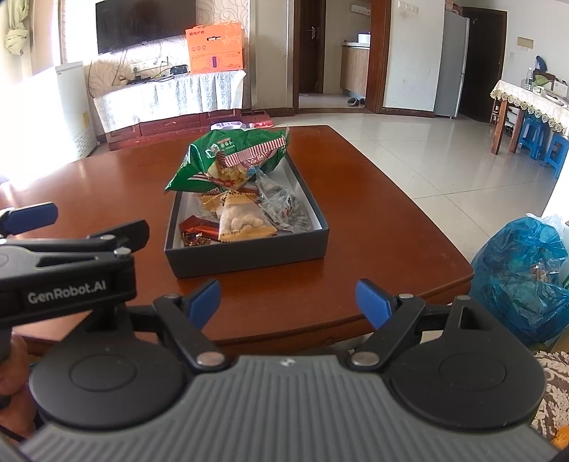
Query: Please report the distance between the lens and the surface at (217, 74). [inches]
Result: 67.1 in.
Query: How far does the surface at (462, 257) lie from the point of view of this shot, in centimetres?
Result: 28.7 cm.
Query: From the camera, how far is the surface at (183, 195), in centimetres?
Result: 36.4 cm.
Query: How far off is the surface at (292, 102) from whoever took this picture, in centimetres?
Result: 240.8 cm.
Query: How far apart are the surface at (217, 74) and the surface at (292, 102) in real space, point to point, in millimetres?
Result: 903 mm.
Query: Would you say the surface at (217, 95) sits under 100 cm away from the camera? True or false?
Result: False.
